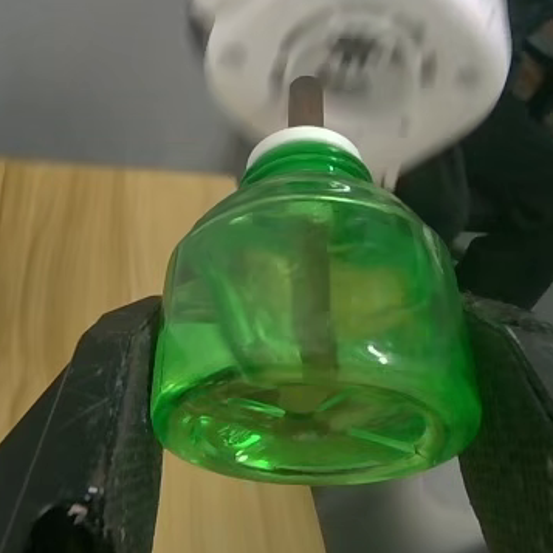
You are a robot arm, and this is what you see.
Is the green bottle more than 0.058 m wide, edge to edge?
no
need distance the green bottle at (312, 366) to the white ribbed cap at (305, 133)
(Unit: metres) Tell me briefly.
It comes to 0.042 m.
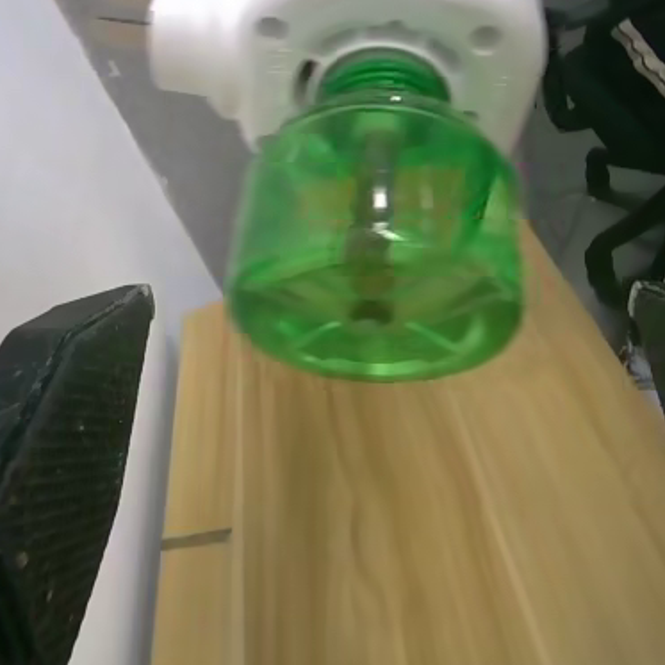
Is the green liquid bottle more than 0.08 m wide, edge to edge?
no
